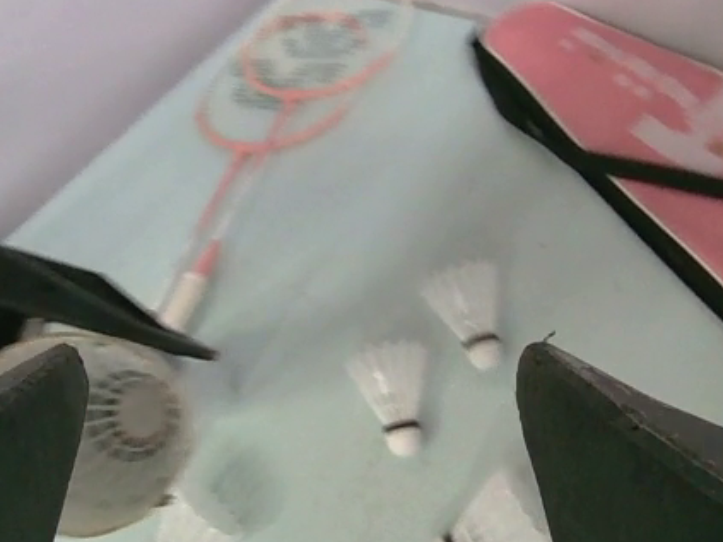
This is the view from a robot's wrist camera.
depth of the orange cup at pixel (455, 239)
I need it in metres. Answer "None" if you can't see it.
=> None
Camera-to-point (339, 40) range? I need it in metres.
=> ~0.870 meters
From where the camera stands, is point (470, 424) or point (163, 146) closer?
=> point (470, 424)
